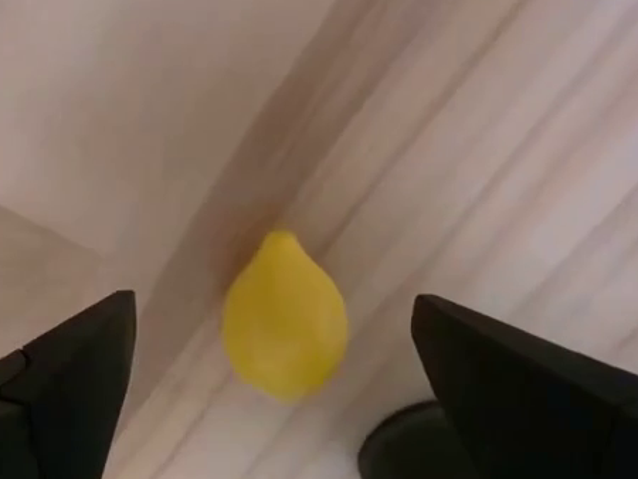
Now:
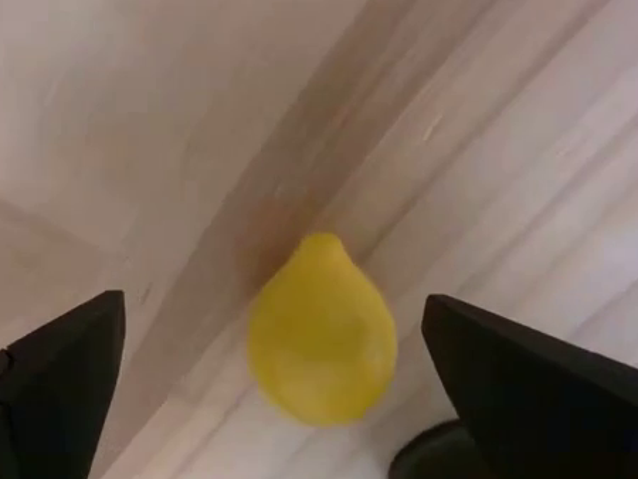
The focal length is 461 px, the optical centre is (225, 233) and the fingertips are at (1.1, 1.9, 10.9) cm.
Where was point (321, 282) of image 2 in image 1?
[282, 275]
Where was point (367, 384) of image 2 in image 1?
[327, 359]
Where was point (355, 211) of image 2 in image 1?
[310, 214]
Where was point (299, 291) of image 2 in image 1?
[264, 284]
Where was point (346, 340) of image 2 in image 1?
[305, 320]
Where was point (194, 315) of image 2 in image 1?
[175, 312]
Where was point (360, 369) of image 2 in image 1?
[320, 346]
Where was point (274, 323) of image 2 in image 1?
[243, 309]
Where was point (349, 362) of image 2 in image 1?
[311, 340]
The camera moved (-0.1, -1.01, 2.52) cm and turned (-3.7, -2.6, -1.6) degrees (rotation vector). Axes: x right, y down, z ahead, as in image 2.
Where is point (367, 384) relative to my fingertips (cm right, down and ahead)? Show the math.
In image 1: (327, 359)
Lens distortion: small
Without the rotation = (327, 359) rotated by (3.7, 2.6, 1.6) degrees = (344, 332)
Disparity in y = 332 - 384 = -52 px
Pixels from centre = 332 - 233 = 99 px
Depth = (focal length · move down - pixels from centre · move ahead) / disparity = (461 · (-1.01) - 99 · 2.52) / (-52) = (-465.61 - 249.48) / (-52) = -715.09 / (-52) = 13.8 cm
Right of the camera = (x - centre x) · depth / focal length = (367 - 225) · 13.8 / 461 = 4.3 cm
Down from the camera = (y - centre y) · depth / focal length = (384 - 233) · 13.8 / 461 = 4.5 cm
From the fingertips = (right, down, depth) - fingertips = (4.3, 4.5, 13.8) - (1.1, 1.9, 10.9) = (3.2, 2.6, 2.9) cm
Between the fingers? no
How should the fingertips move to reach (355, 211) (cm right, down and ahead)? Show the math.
In image 1: (310, 214)
Lens distortion: small
Without the rotation = (310, 214) rotated by (3.7, 2.6, 1.6) degrees = (333, 186)
Disparity in y = 186 - 211 = -25 px
Pixels from centre = 186 - 233 = -47 px
Depth = (focal length · move down - pixels from centre · move ahead) / disparity = (461 · (-1.01) - (-47) · 2.52) / (-25) = (-465.61 - (-118.44)) / (-25) = -347.17 / (-25) = 13.9 cm
Right of the camera = (x - centre x) · depth / focal length = (355 - 225) · 13.9 / 461 = 3.9 cm
Down from the camera = (y - centre y) · depth / focal length = (211 - 233) · 13.9 / 461 = -0.7 cm
From the fingertips = (right, down, depth) - fingertips = (3.9, -0.7, 13.9) - (1.1, 1.9, 10.9) = (2.8, -2.6, 3.0) cm
Between the fingers? no
